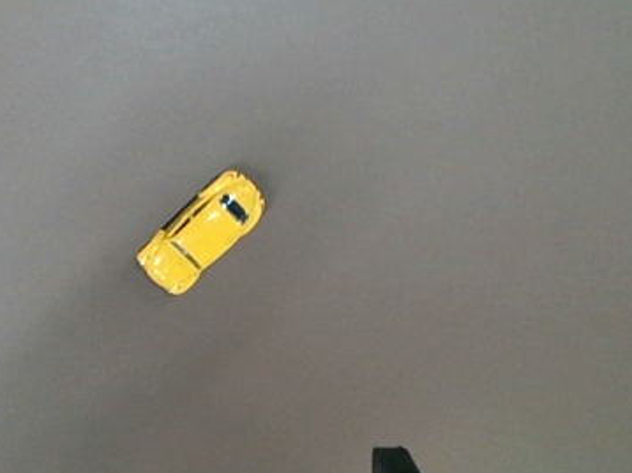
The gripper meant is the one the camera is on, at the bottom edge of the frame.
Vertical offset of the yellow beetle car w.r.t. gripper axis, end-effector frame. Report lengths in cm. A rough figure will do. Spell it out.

Up two centimetres.

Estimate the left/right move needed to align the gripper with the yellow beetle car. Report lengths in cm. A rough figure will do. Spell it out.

Right two centimetres.

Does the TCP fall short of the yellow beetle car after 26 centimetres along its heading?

Yes.

